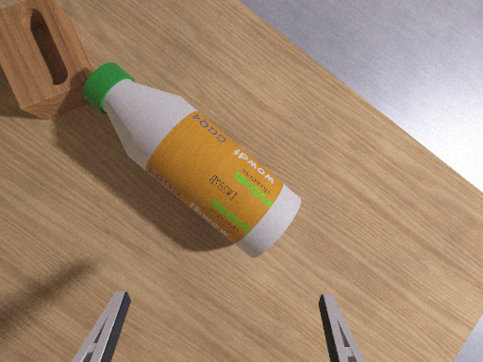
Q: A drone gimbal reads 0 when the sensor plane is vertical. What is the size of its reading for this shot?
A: 84°.
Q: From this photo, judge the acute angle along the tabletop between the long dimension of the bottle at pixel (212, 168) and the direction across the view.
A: 40°.
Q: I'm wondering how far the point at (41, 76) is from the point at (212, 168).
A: 12.2 cm.
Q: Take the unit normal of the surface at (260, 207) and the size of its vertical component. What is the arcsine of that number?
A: 85°.
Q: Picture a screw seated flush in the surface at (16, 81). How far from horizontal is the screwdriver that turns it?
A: 90°.
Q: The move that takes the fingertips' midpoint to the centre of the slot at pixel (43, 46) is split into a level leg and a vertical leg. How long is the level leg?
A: 17.3 cm.
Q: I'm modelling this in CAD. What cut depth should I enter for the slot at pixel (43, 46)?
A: 1.8 cm.
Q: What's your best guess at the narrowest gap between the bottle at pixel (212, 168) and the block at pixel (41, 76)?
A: 0.4 cm.
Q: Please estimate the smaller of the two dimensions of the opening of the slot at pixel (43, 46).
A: 1.4 cm.
